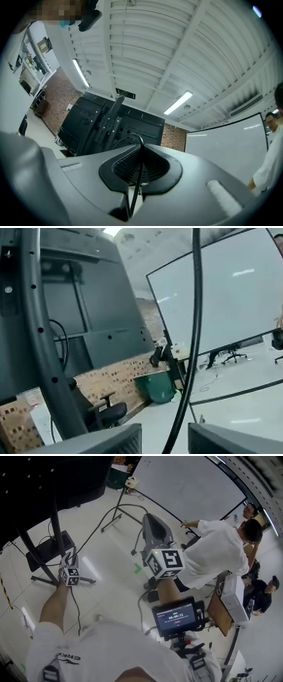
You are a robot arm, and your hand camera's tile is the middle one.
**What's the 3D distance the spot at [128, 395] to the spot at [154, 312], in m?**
Looks like 2.669m.

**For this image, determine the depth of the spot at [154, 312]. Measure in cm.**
444.4cm, roughly.

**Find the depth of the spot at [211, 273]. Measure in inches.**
Approximately 40.8in.

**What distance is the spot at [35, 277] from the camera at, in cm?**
It's 25.4cm away.

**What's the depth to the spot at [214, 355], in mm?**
Approximately 3776mm.

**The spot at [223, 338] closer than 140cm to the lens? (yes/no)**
yes

